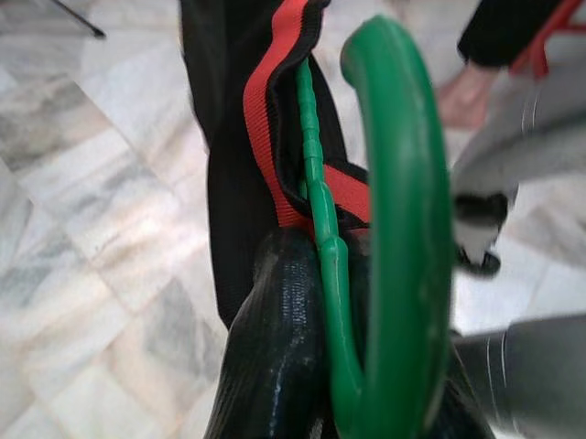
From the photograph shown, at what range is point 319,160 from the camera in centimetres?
8.9

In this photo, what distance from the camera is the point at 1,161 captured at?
103.1 centimetres

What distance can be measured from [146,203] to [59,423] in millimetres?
524

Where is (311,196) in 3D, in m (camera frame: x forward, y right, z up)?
(0.083, 0.004, 0.005)

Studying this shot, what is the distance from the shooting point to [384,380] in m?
0.061

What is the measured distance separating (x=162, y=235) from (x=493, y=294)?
0.785m

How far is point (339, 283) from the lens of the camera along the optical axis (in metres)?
0.063

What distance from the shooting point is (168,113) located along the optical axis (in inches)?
41.24

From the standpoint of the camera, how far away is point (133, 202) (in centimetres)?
95.8

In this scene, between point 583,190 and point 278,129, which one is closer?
point 278,129

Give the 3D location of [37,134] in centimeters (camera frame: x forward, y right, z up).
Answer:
(105.2, -73.4, 24.1)

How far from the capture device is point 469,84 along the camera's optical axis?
78.3 centimetres

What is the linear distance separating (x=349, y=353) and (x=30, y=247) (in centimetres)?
111.1

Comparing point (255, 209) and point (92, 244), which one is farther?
point (92, 244)

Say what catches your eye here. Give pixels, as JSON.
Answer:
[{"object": "green hanger", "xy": [394, 200]}]

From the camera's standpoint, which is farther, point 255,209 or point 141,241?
point 141,241

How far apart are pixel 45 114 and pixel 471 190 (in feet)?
3.814

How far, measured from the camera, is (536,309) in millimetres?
785
